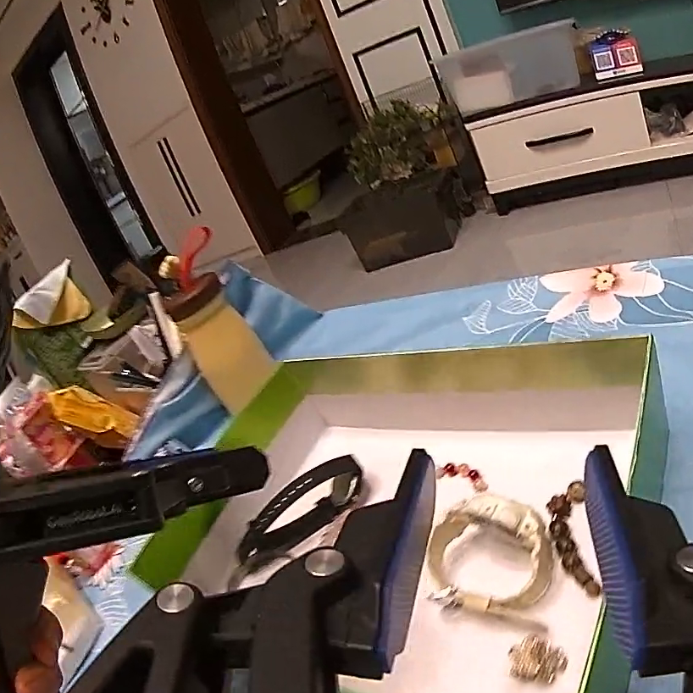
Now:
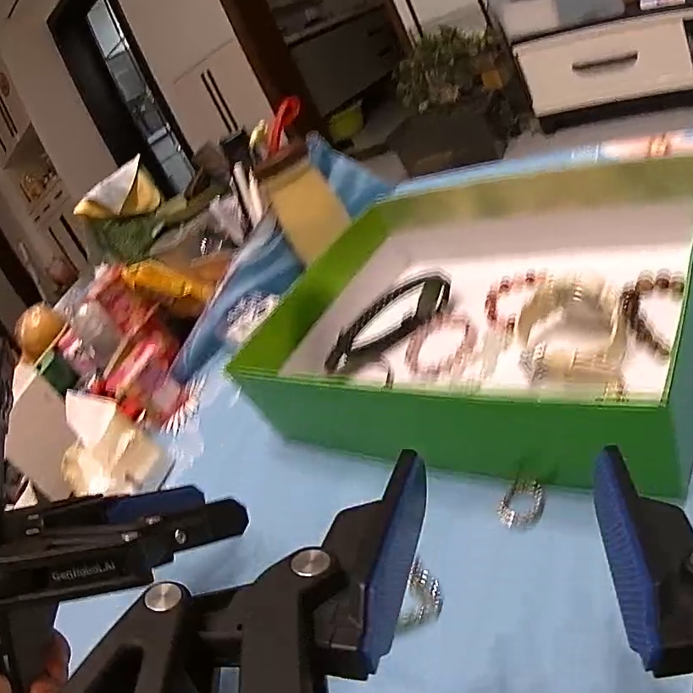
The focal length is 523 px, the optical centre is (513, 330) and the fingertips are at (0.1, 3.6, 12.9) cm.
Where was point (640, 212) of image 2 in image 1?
[577, 394]
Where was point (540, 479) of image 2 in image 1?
out of view
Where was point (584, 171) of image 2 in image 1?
[513, 349]
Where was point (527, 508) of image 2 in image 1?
out of view
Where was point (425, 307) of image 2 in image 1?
[338, 496]
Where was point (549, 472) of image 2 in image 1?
out of view
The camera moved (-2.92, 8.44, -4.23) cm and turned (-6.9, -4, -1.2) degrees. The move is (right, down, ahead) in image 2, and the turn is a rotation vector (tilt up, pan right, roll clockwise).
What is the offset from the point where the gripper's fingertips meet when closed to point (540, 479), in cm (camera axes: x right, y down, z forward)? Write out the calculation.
In image 1: out of view, so can't triangulate
Depth by eye: about 23.8 cm
Right of the camera: about 1.2 cm
Down from the camera: about 7.0 cm
Offset = (right, down, depth) - fingertips = (1.2, 7.0, 23.8) - (0.1, 3.6, 12.9) = (1.1, 3.4, 10.9) cm
Between the fingers? no
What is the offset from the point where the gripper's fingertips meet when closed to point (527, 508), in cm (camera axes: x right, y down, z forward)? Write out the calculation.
In image 1: out of view, so can't triangulate
Depth by eye: about 24.1 cm
Right of the camera: about 0.7 cm
Down from the camera: about 8.5 cm
Offset = (right, down, depth) - fingertips = (0.7, 8.5, 24.1) - (0.1, 3.6, 12.9) = (0.6, 4.9, 11.2) cm
Between the fingers? no
